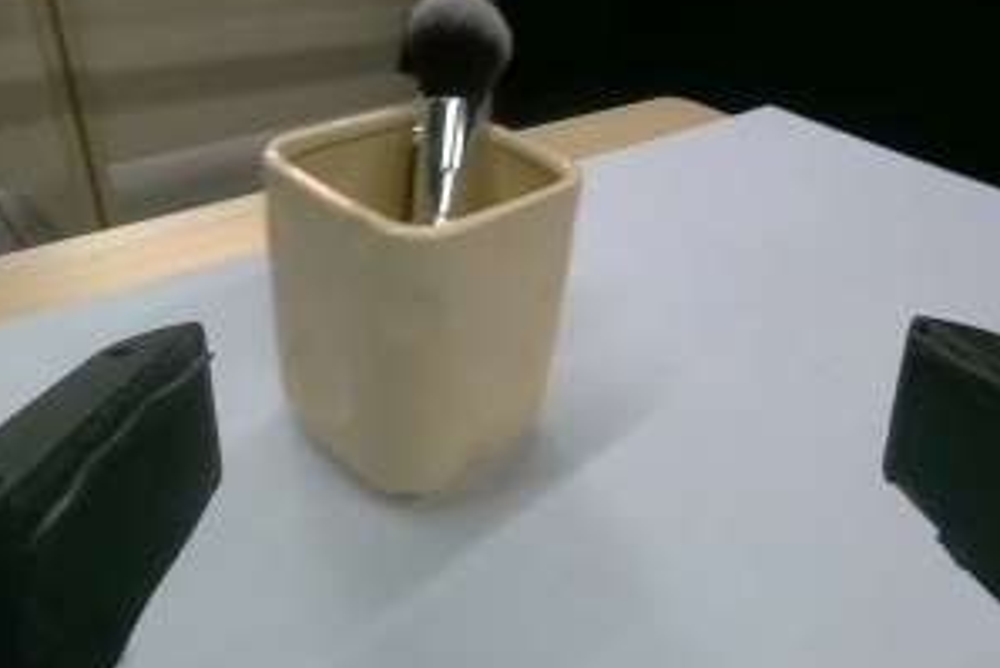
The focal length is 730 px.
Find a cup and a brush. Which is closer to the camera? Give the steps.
Cup: pixel (421, 317), depth ≈ 20.2 cm
Brush: pixel (454, 85), depth ≈ 24.4 cm
Comparison: 20.2 < 24.4
Closer to the camera: cup
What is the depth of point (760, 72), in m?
1.185
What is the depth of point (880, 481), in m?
0.281
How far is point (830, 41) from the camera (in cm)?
106.3
